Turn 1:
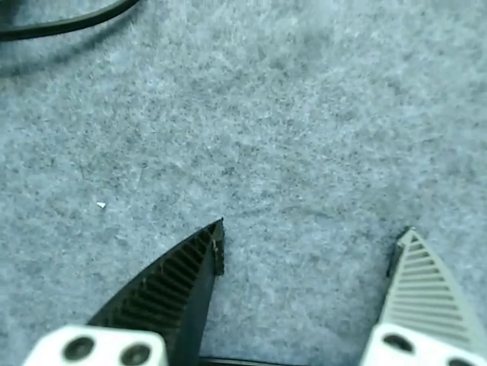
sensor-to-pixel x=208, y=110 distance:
120 mm
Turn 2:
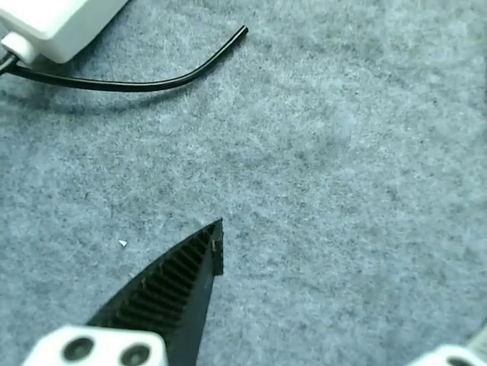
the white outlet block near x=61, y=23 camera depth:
123 mm
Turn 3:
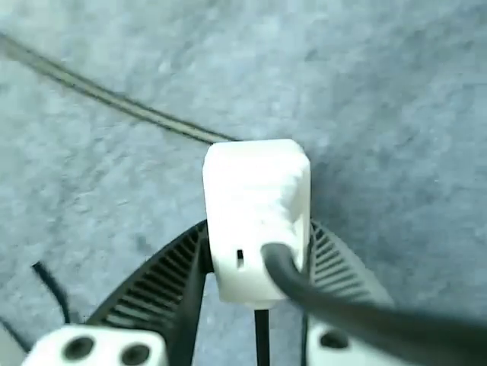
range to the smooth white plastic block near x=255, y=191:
98 mm
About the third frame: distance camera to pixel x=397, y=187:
141 mm
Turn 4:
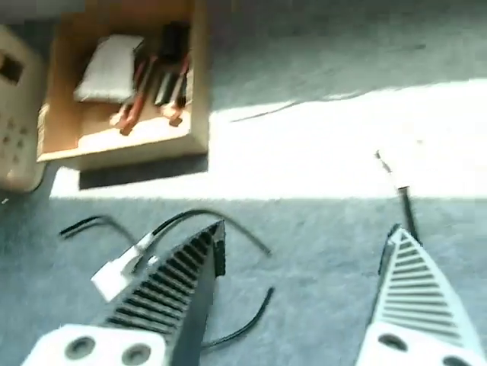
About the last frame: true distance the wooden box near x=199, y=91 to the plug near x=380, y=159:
165 mm
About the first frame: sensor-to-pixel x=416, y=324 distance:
84 mm
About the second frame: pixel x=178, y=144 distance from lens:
142 mm
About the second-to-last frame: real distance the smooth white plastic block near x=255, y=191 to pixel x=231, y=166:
10 mm
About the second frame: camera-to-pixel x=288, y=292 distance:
135 mm
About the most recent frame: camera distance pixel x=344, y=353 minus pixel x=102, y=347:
191 mm
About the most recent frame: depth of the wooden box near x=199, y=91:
306 mm
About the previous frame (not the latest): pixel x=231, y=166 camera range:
99 mm
